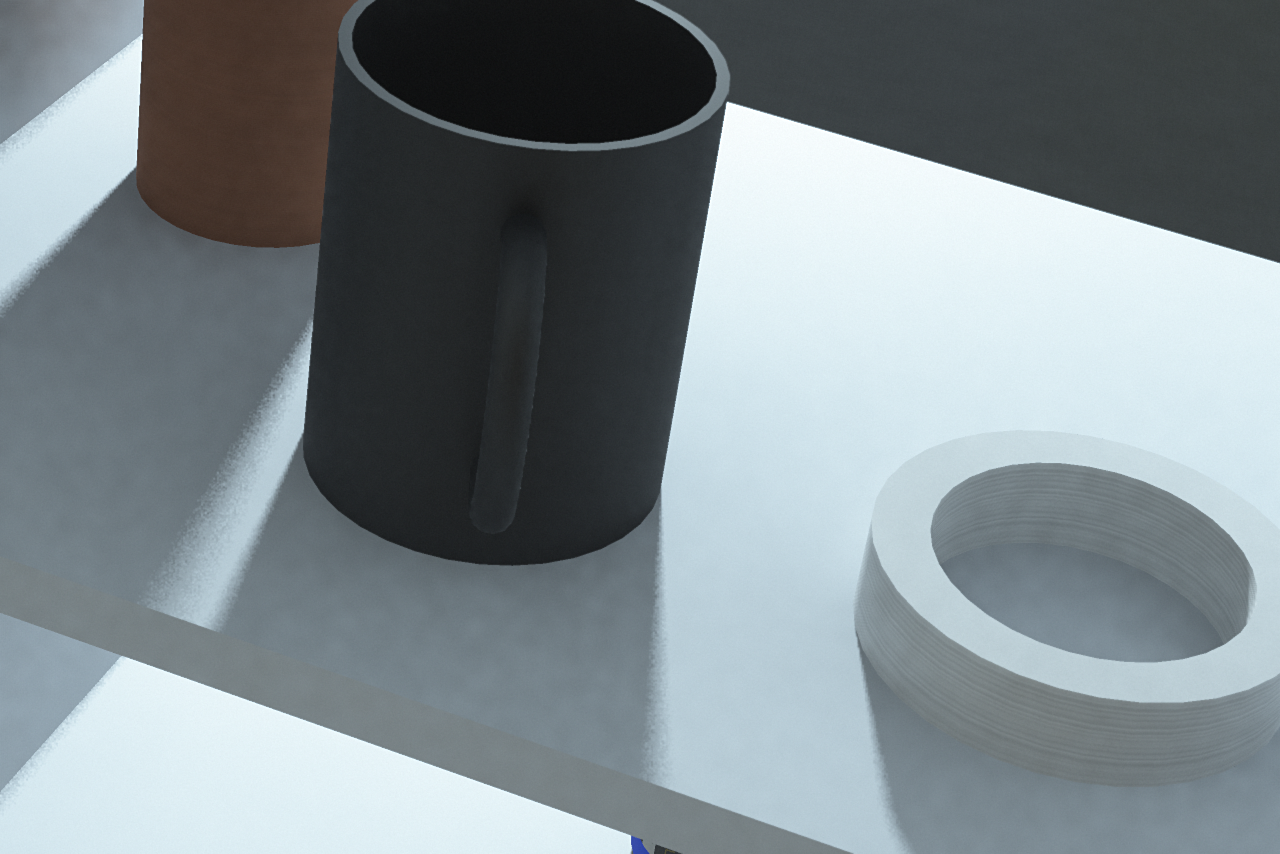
the surface at (141, 168) to the mug near (515, 251) dist = 21.2 cm.
distant one of the surface at (141, 168), the mug near (515, 251) = The surface at (141, 168).
the surface at (85, 451) depth value = 68.9 cm.
straight-line distance the surface at (492, 147) to the surface at (1147, 164) = 230.8 cm.
